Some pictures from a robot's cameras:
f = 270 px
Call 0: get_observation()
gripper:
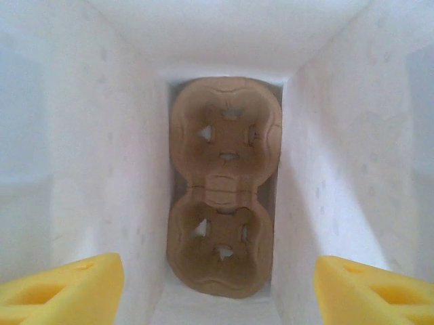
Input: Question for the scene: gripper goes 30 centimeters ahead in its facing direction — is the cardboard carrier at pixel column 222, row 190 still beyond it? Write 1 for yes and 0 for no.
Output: 0
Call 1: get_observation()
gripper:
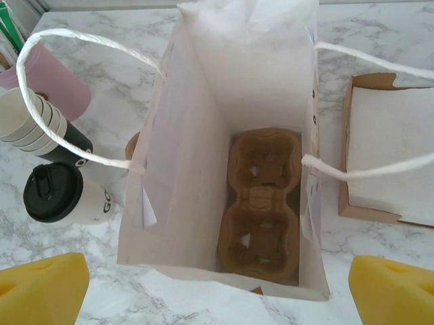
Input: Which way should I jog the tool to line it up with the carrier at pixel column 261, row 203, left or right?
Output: right
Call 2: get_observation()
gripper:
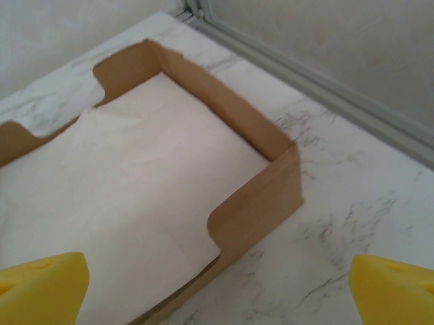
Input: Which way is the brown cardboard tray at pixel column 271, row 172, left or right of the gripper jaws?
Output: right
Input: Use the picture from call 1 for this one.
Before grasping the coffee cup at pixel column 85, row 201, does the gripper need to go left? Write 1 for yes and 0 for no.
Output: 1
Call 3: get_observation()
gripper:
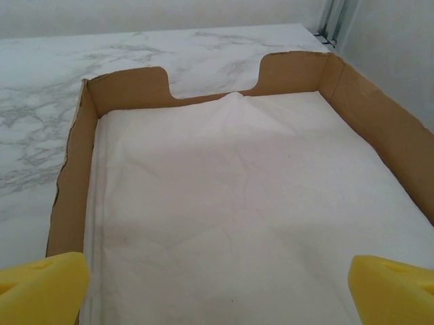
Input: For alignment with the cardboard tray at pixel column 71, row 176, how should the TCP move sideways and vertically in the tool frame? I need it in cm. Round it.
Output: 8 centimeters to the left, 1 centimeter up
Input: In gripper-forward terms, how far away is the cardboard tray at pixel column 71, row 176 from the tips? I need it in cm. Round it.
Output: 6 centimeters
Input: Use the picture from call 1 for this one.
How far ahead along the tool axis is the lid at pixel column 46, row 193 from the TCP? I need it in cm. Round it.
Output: 24 centimeters
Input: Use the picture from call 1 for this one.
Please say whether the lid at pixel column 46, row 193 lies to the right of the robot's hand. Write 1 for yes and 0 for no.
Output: 0
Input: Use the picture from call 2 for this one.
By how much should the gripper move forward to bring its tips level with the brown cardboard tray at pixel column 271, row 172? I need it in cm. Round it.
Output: 5 centimeters
